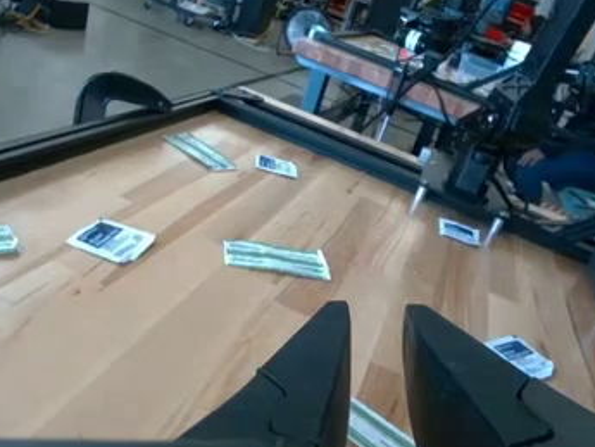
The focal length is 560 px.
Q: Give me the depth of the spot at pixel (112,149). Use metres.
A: Approximately 0.581 metres.
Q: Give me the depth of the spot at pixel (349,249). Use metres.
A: Approximately 0.541 metres.
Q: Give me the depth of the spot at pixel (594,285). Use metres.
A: Approximately 0.635 metres.
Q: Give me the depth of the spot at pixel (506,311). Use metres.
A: Approximately 0.526 metres.
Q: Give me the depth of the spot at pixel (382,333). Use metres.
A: Approximately 0.426 metres.
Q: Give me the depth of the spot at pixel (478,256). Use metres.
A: Approximately 0.630 metres.
